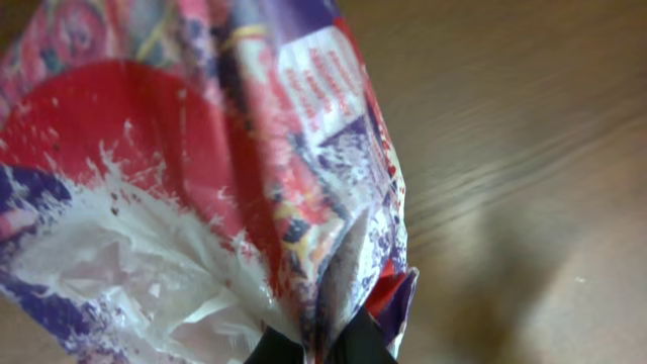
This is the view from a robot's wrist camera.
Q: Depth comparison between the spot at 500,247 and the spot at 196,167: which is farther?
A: the spot at 500,247
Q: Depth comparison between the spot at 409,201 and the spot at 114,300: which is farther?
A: the spot at 409,201
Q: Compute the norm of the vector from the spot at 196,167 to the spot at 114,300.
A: 5.0cm
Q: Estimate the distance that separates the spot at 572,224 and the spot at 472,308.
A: 10.4cm
